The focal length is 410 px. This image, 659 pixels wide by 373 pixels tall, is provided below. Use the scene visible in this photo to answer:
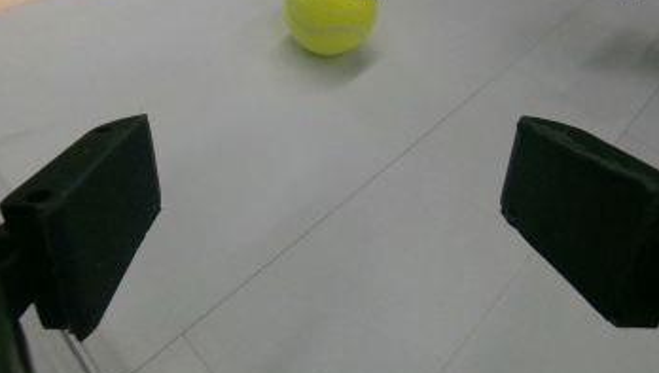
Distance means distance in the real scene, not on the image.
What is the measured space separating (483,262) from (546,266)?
3.6 cm

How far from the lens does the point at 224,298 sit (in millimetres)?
196

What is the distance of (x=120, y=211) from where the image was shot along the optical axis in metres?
0.080

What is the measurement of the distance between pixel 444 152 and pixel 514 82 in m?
0.104

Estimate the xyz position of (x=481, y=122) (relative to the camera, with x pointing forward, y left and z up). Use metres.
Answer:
(0.293, -0.106, 0.045)

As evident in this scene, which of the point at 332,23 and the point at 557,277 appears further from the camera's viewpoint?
the point at 332,23

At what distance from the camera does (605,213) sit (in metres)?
0.074

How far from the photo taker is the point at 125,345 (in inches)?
6.99

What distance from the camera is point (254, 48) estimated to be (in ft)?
1.003

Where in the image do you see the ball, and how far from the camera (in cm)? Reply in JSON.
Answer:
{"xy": [332, 4], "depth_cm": 26.1}

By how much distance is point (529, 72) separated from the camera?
13.06 inches

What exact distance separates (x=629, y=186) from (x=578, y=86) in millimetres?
309

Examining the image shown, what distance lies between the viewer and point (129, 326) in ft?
0.598

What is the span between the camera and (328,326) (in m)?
0.196

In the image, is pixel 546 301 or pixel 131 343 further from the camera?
pixel 546 301

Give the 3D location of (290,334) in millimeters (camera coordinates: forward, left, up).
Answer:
(192, 18, -68)

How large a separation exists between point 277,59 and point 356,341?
20.4cm

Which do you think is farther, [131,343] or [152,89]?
[152,89]
